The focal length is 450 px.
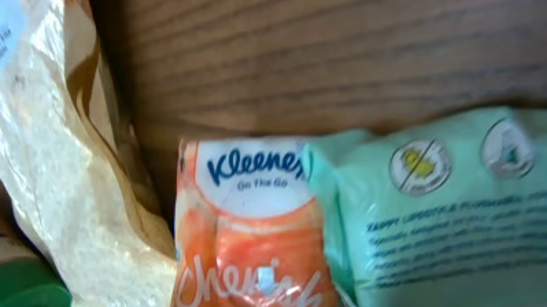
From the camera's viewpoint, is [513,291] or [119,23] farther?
[119,23]

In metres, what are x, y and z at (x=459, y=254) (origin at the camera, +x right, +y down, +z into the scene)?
(0.041, 0.022, 0.098)

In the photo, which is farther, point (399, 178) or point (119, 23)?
point (119, 23)

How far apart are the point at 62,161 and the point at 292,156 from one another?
112mm

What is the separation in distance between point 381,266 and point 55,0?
0.15 m

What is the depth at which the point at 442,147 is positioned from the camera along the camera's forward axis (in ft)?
0.32

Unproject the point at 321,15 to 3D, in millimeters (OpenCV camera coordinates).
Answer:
(14, -42, 141)

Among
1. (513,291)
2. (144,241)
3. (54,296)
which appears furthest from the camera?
(54,296)

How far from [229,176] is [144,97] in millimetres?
91

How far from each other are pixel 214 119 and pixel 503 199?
0.10m

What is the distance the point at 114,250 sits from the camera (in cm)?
16.6

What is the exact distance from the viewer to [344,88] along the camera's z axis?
14.0 centimetres

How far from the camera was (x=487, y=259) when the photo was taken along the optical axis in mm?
97

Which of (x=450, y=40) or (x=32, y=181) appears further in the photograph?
(x=32, y=181)

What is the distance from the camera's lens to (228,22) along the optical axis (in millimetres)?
159

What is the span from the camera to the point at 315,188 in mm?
108

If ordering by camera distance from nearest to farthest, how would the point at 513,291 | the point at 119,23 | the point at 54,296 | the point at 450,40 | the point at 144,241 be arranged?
the point at 513,291 → the point at 450,40 → the point at 144,241 → the point at 119,23 → the point at 54,296

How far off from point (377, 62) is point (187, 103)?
7.7 cm

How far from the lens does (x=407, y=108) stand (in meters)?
0.13

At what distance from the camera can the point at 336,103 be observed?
0.14 m

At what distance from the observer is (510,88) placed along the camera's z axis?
0.385 feet

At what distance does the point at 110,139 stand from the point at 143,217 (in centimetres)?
3.2

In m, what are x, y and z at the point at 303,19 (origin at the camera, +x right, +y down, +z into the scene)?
(0.009, -0.042, 0.145)
